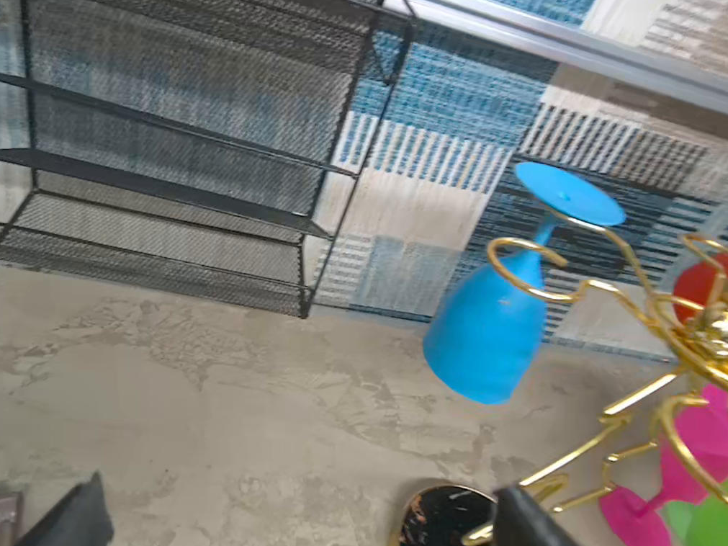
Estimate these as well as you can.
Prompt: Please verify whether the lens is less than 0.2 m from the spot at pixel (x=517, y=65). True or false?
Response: false

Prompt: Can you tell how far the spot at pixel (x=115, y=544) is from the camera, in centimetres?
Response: about 36.8 cm

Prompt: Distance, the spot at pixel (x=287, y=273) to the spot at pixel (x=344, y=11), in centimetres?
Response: about 29.7 cm

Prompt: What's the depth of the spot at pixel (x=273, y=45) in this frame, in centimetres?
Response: about 44.2 cm

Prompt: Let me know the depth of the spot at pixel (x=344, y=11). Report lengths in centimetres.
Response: about 43.6 cm

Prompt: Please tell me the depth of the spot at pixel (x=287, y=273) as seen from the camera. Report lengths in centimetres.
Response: about 61.1 cm

